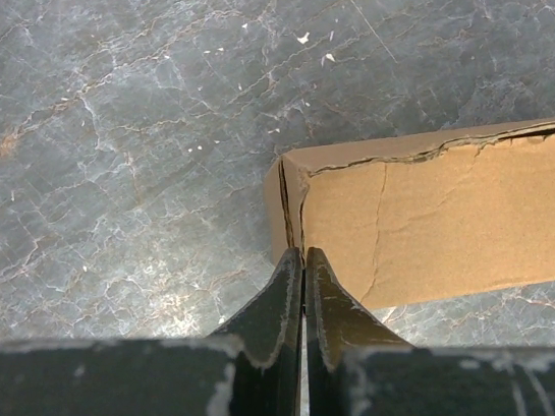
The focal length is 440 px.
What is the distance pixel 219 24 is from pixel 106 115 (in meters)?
0.109

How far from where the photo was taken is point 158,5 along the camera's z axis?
0.335 meters

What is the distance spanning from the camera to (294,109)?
34.4 centimetres

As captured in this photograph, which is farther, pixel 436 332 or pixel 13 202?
pixel 436 332

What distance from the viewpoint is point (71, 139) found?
0.331m

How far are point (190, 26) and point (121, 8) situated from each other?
0.169 feet

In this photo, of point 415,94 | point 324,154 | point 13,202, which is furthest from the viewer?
point 415,94

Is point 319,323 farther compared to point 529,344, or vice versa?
point 529,344

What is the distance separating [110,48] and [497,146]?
0.930 ft

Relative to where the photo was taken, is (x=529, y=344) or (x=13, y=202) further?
(x=529, y=344)

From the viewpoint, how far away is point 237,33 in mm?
340

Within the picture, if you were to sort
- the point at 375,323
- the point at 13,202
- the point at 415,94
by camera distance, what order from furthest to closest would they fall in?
the point at 415,94 > the point at 13,202 > the point at 375,323

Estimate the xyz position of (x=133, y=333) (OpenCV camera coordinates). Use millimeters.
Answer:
(-106, 93, 335)

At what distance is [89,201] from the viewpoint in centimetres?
33.2

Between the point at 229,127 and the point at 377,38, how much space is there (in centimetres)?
14.0

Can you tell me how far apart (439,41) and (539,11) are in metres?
0.098

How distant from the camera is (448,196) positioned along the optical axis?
16.5 centimetres

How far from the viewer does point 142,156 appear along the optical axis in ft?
1.099

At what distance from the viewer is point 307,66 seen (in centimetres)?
34.4

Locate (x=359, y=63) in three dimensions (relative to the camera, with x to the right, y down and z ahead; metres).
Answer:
(0.067, -0.116, 0.348)

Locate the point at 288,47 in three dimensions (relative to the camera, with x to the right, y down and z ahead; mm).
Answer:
(9, -126, 343)

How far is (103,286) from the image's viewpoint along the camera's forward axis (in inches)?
13.12

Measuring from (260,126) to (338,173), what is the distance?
7.66 inches
